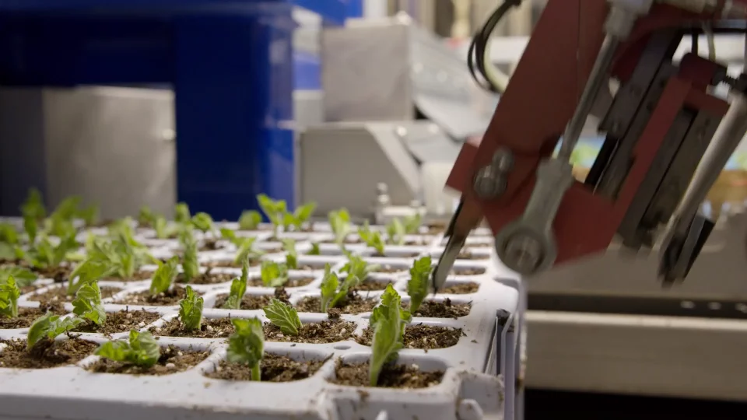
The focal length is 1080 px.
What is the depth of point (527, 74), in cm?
35.3
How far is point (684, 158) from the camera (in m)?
0.344
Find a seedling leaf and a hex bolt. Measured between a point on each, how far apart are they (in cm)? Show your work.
Seedling leaf: pixel (132, 350), depth ≈ 31.9 cm
Hex bolt: pixel (493, 176), depth ≈ 35.1 cm
Gap in the image plane ≈ 12.1 cm
Depth gap = 35.1 − 31.9 = 3.2 cm
Total distance = √(gap in the image plane² + depth gap²) = √(12.1² + 3.2²) = 12.5 cm
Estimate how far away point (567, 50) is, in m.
0.347
